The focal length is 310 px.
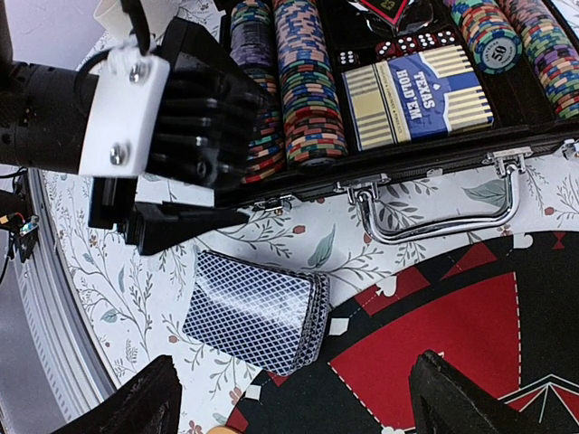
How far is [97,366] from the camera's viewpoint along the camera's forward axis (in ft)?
0.898

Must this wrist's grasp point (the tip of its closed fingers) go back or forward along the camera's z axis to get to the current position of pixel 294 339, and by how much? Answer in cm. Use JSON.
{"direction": "forward", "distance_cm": 7.9}

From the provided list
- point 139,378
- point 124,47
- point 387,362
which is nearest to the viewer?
point 139,378

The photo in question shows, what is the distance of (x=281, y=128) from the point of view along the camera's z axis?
0.209 meters

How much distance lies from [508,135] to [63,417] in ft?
1.880

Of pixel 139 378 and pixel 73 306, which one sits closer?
pixel 139 378

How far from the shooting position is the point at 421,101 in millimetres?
175

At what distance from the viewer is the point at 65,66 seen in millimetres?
482

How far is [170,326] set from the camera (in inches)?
9.61

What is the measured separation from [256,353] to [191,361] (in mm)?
90

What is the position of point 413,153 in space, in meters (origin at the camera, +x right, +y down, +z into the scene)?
(0.070, -0.035, 0.163)

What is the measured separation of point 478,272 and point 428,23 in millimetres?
189

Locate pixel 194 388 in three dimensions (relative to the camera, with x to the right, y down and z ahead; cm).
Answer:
(-8.1, 14.6, 22.3)

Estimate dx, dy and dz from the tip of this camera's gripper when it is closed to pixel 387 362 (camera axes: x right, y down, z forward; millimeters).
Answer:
(60, 41, 81)

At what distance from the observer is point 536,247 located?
15.2cm

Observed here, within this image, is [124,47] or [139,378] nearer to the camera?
[139,378]

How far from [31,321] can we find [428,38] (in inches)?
24.48

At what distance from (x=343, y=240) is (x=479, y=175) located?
104 mm

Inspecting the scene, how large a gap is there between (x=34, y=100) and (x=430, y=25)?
0.863 ft

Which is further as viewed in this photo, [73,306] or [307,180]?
[73,306]

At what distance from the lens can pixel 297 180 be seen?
189 millimetres

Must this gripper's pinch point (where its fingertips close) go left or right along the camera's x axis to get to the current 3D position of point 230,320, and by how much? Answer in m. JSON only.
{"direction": "left", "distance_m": 0.040}

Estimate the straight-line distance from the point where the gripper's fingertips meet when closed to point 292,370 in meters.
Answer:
0.086

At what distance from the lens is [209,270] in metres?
0.204

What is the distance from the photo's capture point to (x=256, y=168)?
0.654 feet

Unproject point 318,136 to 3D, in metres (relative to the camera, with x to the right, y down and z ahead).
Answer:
(0.017, -0.046, 0.178)

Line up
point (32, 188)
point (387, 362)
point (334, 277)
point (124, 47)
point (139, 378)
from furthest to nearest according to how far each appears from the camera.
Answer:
1. point (32, 188)
2. point (334, 277)
3. point (387, 362)
4. point (124, 47)
5. point (139, 378)
